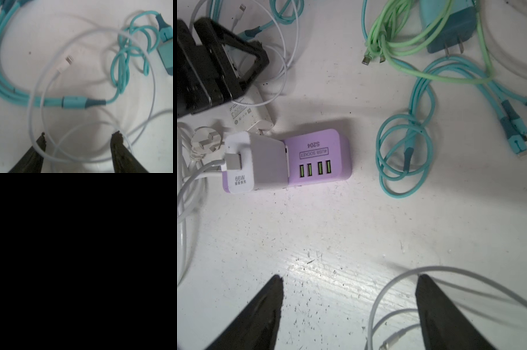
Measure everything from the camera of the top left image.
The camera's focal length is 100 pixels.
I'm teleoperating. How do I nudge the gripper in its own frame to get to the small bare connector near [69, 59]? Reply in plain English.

In the tool frame, the small bare connector near [69, 59] is offset from the fingertips by 8 mm to the left, 61 mm up and 54 mm forward.

